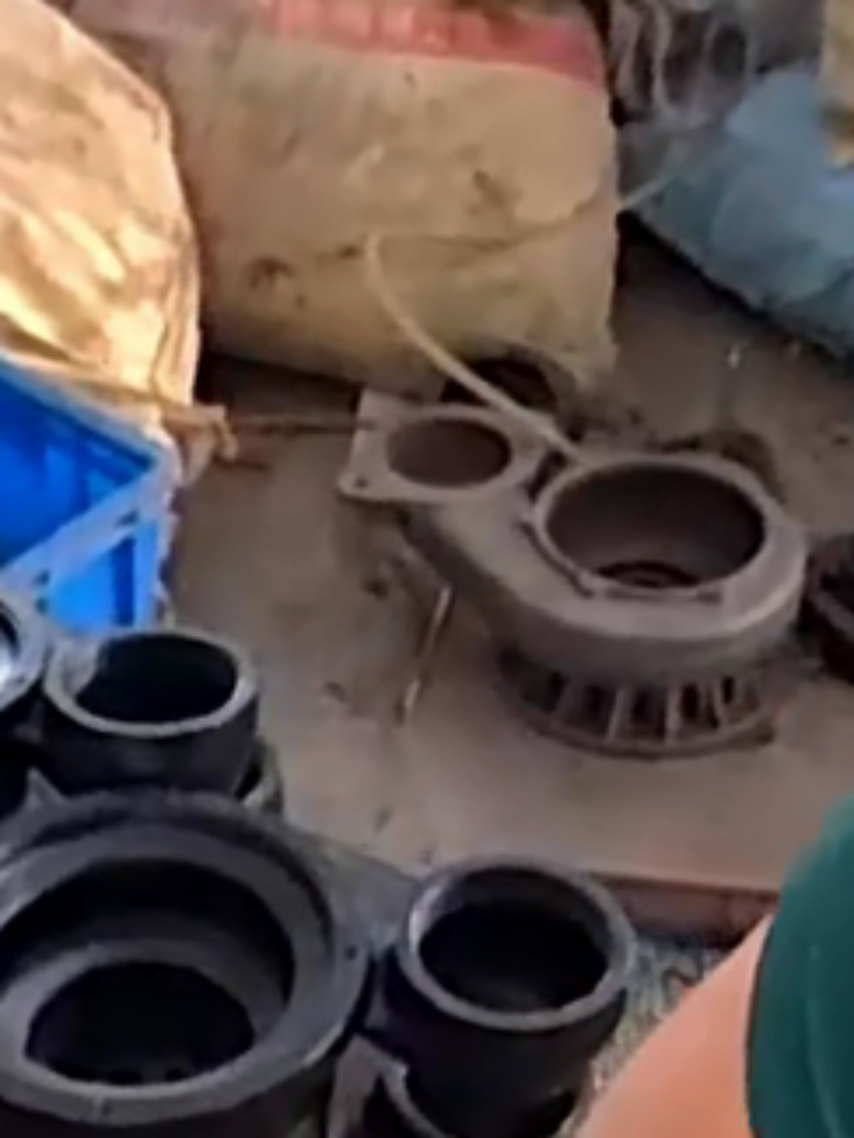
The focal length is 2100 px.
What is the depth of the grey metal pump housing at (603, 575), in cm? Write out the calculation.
Edge pixels: (338, 486), (802, 593)
Physical size ≈ 30.2 cm
Size in pixels = sqrt((802 - 338)^2 + (593 - 486)^2) = 476 px
Depth = focal length * physical size / size in pixels = 2100 * 30.2 / 476 = 133.2 cm
